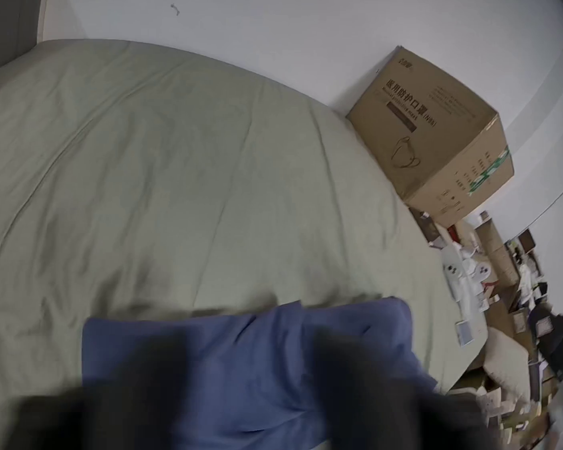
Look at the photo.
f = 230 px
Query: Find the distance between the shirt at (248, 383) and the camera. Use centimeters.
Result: Looks like 17 cm.
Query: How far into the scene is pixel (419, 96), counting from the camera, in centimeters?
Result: Close to 72 cm.
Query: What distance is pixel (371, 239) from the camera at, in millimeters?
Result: Maybe 458 mm.
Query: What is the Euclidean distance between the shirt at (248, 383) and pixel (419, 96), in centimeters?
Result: Roughly 104 cm in a straight line.
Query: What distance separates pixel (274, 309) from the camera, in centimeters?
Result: Approximately 22 cm.
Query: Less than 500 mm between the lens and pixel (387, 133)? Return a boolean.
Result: False
